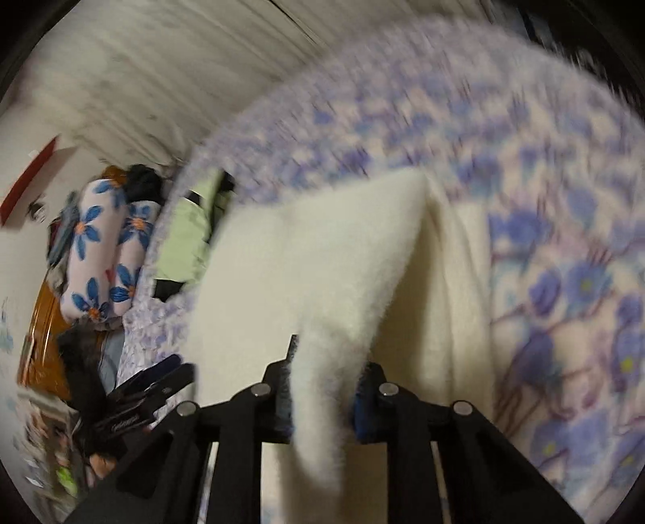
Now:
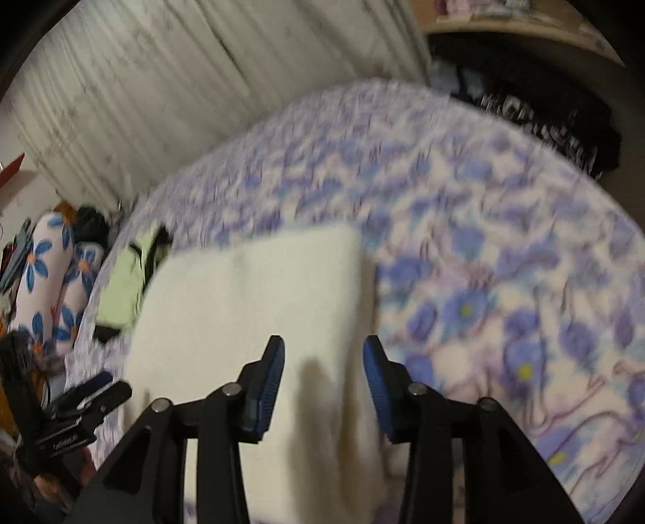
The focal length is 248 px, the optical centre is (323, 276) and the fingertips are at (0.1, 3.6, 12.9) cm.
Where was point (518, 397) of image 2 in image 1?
[616, 392]
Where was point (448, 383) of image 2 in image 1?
[568, 368]
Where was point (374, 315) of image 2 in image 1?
[492, 277]
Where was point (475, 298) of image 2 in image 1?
[593, 273]
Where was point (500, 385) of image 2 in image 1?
[608, 377]
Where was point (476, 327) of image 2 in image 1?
[594, 308]
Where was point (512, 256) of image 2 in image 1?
[622, 233]
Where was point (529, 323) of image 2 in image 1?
[635, 313]
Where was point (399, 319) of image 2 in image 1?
[521, 285]
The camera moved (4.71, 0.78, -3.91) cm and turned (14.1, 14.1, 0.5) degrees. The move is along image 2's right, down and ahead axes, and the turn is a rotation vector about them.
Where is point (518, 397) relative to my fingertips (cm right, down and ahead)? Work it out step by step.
Match in image 1: (616, 392)
Lens distortion: too large to triangulate
Depth by eye ≈ 12.0 cm
Right of the camera ≈ 14.0 cm
Down from the camera ≈ 8.7 cm
Offset = (right, down, depth) - fingertips = (14.0, 8.7, 12.0) - (0.1, 3.6, 12.9) = (13.9, 5.1, -0.9) cm
Between the fingers? no
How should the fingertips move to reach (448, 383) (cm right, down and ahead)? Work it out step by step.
Match in image 1: (568, 368)
Lens distortion: too large to triangulate
Depth by eye ≈ 15.4 cm
Right of the camera ≈ 9.3 cm
Down from the camera ≈ 7.9 cm
Offset = (right, down, depth) - fingertips = (9.3, 7.9, 15.4) - (0.1, 3.6, 12.9) = (9.2, 4.3, 2.5) cm
Between the fingers? no
